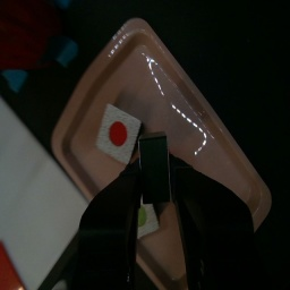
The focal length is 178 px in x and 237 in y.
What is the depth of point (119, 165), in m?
0.202
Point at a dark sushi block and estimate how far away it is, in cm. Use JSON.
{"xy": [154, 180], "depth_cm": 11.2}
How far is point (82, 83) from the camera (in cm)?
18.7
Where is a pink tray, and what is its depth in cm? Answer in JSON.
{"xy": [215, 137], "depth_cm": 19.1}
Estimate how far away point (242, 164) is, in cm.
18.5
